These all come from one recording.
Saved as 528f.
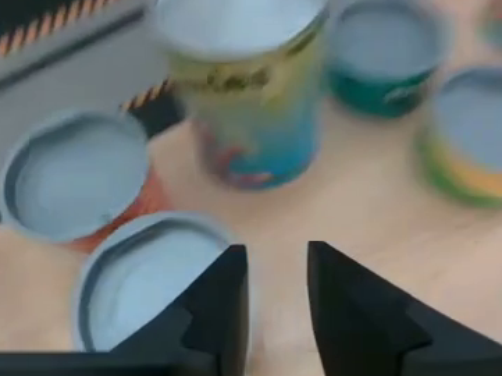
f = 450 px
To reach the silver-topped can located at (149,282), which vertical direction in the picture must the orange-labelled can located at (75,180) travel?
Down.
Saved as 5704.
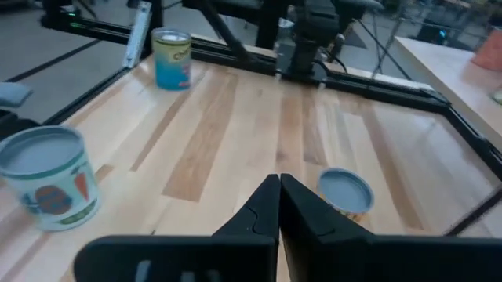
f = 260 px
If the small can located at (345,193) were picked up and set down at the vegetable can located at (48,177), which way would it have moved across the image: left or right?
Left.
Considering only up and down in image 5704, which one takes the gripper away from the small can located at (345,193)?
Up.
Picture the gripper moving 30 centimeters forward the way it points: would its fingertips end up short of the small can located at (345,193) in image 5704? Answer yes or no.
No.
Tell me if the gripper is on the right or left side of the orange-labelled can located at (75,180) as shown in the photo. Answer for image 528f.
Right.
